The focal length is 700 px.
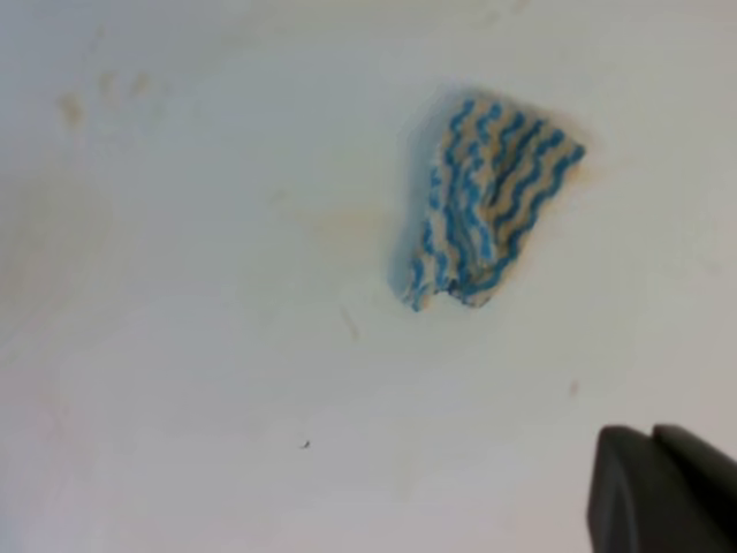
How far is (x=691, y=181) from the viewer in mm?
383

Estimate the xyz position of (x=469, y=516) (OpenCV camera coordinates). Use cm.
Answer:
(6.2, 12.1, 38.8)

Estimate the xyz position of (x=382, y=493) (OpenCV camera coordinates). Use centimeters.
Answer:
(1.5, 11.1, 39.6)

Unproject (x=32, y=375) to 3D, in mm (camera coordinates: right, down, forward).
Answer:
(-198, 48, 434)

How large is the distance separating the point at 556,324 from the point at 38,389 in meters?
0.312

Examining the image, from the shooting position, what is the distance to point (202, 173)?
1.406 ft

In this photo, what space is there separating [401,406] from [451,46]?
211 mm

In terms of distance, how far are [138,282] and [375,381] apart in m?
0.157

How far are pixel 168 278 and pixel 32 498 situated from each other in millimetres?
157

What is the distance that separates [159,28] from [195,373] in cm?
21.7

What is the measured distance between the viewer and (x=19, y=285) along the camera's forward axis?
17.31 inches

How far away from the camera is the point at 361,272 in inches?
16.05

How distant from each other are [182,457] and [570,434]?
0.223 metres

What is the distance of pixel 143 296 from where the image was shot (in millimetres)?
427

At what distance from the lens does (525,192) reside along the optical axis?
392 mm

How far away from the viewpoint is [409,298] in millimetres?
400

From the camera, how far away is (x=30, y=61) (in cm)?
45.6

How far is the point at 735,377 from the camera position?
0.371 m
